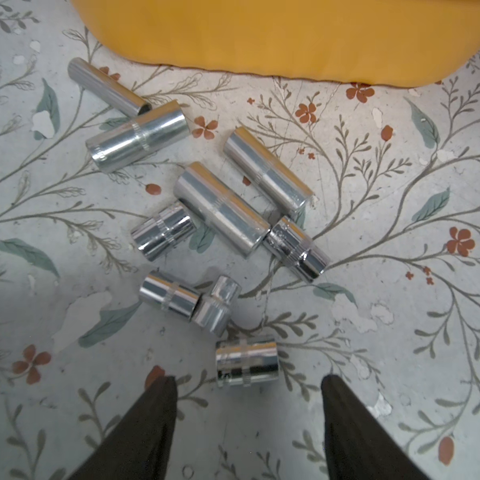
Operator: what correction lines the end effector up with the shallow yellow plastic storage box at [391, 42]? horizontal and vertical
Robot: That's 0.064 meters to the right and 0.108 meters up.
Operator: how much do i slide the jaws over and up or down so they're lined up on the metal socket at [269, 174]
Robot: 0.007 meters to the right and 0.054 meters up.
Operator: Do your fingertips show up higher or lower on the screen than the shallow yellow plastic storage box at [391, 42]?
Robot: In the image, the fingertips appear lower than the shallow yellow plastic storage box at [391, 42].
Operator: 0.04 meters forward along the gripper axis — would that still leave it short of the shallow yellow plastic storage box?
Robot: yes
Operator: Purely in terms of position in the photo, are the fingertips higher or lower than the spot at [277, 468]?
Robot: In the photo, the fingertips appear higher than the spot at [277, 468].
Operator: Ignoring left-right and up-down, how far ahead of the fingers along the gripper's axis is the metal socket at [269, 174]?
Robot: Estimated 0.069 meters.
